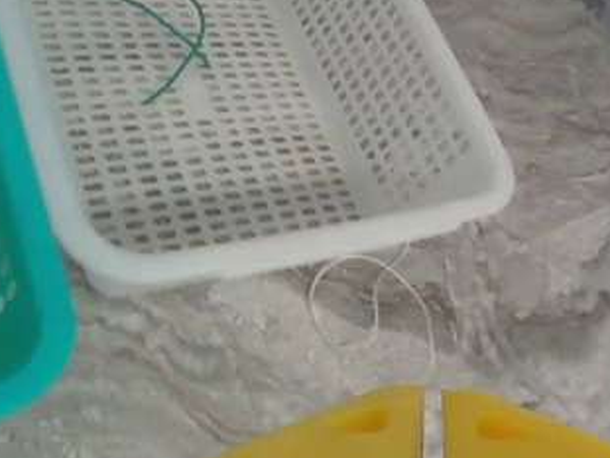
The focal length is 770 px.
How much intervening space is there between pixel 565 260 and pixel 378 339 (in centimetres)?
19.0

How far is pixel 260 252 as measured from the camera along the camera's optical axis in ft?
1.178

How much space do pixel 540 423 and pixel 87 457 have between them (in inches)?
13.77

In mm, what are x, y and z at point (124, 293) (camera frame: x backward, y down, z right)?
(-431, 33, -93)

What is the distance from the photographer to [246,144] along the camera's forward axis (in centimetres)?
52.0

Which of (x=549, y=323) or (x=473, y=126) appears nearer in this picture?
(x=473, y=126)

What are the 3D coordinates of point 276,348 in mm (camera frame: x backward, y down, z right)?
(-460, 68, -15)

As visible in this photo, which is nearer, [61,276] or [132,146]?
[61,276]

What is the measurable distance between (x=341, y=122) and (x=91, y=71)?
0.169 meters

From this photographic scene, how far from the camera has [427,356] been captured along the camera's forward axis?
0.495m

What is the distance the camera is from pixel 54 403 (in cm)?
40.1

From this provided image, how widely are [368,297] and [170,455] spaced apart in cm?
15.6

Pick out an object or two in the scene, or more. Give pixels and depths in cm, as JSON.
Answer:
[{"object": "grey marble tabletop", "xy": [607, 321], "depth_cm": 57.1}]

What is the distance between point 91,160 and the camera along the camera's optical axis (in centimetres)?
47.2

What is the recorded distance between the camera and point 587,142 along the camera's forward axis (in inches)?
26.70

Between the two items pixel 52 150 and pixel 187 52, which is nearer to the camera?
pixel 52 150

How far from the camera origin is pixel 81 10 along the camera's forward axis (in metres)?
0.524

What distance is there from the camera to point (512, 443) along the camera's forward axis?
0.077 m
